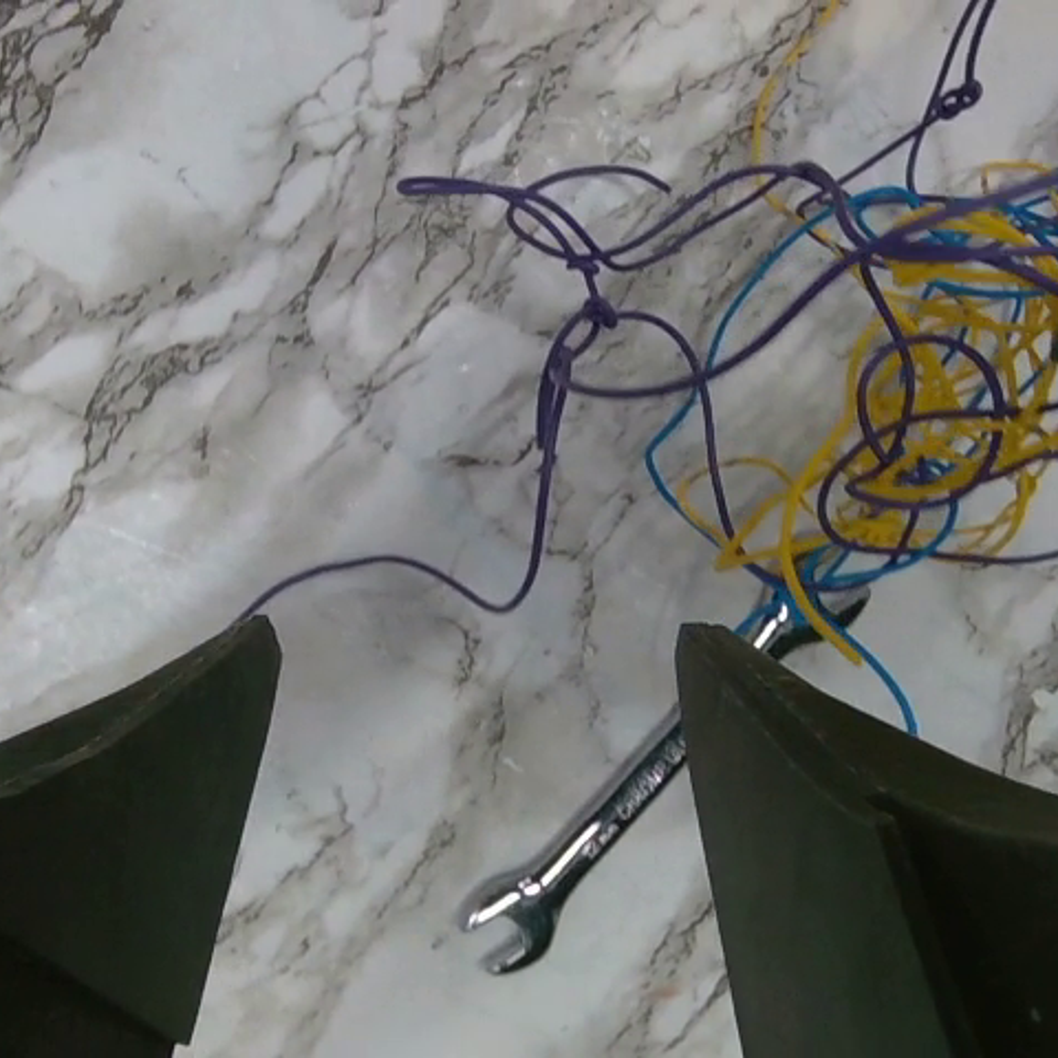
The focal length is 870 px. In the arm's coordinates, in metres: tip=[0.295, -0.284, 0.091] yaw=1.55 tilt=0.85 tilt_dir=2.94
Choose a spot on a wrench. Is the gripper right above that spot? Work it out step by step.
Wrench: pixel (530, 893)
Going straight down, the gripper lands at: (436, 601)
Offset right in the picture: about 0.025 m
Offset up in the picture: about -0.080 m
Picture right, in the arm's axes = (cos(yaw), sin(yaw)) = (cos(1.55), sin(1.55)) = (0.021, 1.000)
Picture up, in the arm's axes = (-sin(yaw), cos(yaw)) = (-1.000, 0.021)
Move = offset right * picture right + offset up * picture up = 0.025 * (0.021, 1.000) + (-0.080) * (-1.000, 0.021) = (0.081, 0.023) m
Target = tip + move = (0.295, -0.284) + (0.081, 0.023) = (0.376, -0.261) m
Distance to move = sqrt(0.081^2 + 0.023^2) = 0.084 m
Lined up (within 0.02 m)? 0.084 >= 0.02, so no
